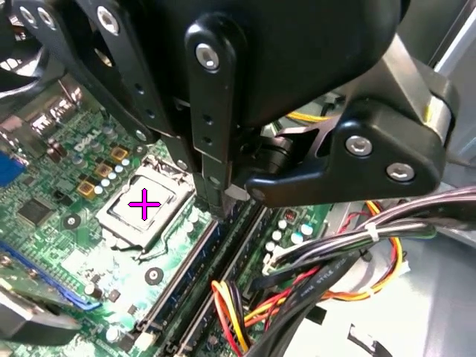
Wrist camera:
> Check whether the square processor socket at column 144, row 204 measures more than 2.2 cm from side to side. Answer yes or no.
yes
